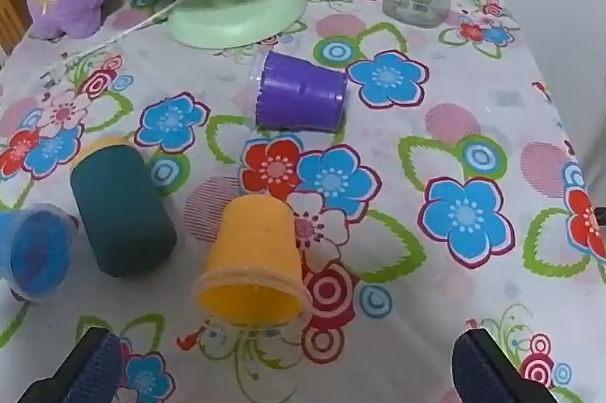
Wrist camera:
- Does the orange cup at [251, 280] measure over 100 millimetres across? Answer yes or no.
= No
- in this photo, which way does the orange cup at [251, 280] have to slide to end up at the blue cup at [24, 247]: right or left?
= left
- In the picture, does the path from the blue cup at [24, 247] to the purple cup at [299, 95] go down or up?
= up
